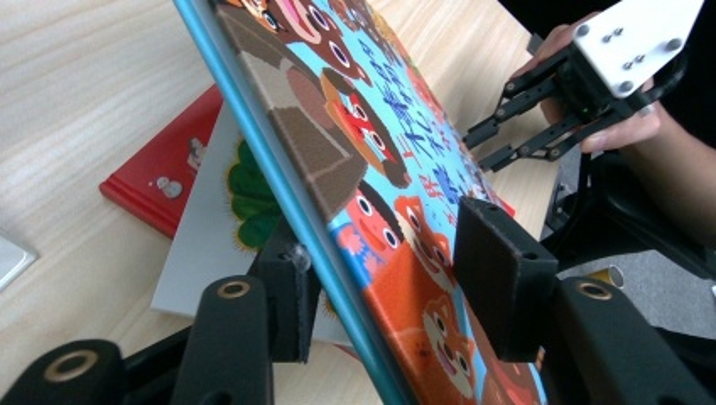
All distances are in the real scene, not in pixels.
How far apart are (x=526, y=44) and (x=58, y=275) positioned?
1.689 feet

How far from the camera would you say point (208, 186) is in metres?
0.196

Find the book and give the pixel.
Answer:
(372, 169)

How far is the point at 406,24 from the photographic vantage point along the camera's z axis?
365 millimetres

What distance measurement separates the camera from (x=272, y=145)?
0.245 feet

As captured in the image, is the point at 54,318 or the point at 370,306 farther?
the point at 54,318

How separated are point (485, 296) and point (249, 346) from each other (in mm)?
56

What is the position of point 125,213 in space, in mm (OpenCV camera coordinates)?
(-123, 6, 192)

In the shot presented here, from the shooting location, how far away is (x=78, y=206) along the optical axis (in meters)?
0.184

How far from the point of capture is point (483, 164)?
0.300 m

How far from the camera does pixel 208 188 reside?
0.196 meters

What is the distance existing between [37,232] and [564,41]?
362mm

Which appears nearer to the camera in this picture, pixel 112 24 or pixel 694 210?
pixel 112 24

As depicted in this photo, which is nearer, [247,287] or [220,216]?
[247,287]

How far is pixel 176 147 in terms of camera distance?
207mm

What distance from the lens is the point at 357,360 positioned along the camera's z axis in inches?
8.65

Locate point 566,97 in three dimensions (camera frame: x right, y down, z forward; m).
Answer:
(0.165, -0.084, 0.289)

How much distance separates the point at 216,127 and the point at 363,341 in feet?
0.580
